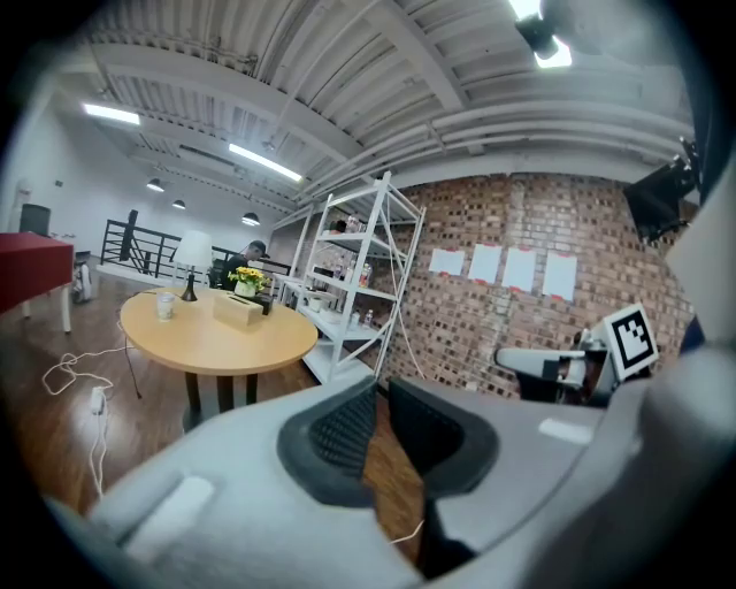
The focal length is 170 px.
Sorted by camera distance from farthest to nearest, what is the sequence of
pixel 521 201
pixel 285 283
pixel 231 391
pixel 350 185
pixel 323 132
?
pixel 350 185 → pixel 285 283 → pixel 323 132 → pixel 521 201 → pixel 231 391

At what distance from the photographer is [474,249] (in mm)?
1199

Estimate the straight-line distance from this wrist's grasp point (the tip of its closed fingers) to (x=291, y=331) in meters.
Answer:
0.773

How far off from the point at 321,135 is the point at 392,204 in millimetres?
1314

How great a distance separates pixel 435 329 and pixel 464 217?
94.9cm

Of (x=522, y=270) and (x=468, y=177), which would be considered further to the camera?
(x=468, y=177)

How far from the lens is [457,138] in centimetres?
111.7

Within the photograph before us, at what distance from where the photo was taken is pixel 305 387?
1.281 meters

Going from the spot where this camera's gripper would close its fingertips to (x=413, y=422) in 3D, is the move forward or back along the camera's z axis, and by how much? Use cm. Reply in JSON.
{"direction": "back", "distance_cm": 2.9}

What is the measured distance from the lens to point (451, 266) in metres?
1.307

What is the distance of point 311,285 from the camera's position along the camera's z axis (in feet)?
6.888

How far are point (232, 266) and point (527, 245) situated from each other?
98.00 inches

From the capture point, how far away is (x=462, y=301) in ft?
3.934

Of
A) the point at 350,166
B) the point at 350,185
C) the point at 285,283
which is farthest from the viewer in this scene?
the point at 350,185

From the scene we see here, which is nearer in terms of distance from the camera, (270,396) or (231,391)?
(231,391)

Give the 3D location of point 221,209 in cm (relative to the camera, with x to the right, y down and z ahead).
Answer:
(-366.0, -192.1, 307.7)

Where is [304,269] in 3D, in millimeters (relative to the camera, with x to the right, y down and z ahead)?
(-1337, -395, 3076)

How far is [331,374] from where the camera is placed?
1.205 m

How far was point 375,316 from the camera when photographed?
175.1 centimetres

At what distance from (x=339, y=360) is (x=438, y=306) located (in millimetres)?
1067

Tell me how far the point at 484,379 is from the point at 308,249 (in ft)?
10.690

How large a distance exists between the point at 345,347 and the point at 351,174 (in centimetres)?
225.1

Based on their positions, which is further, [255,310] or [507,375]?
[507,375]

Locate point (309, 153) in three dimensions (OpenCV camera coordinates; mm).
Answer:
(-1015, -2111, 2158)

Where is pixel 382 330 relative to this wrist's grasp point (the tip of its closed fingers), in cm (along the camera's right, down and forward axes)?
(4.7, 29.6, 138.5)

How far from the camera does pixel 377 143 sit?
179.7 cm

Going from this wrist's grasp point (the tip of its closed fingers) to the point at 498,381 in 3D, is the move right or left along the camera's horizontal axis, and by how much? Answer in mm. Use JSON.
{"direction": "right", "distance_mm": 787}
